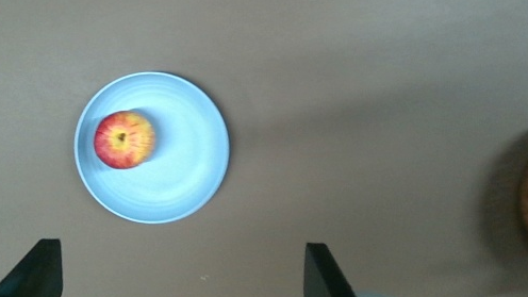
**Question:** Would the apple at [125, 135] make it through a 6 inches-wide passage?
**Answer:** yep

**Question:** Estimate the camera's range to the apple at [125, 135]. I need it in inches. Use a full sentence.
**Answer:** Looking through the camera, the apple at [125, 135] is about 19.5 inches away.

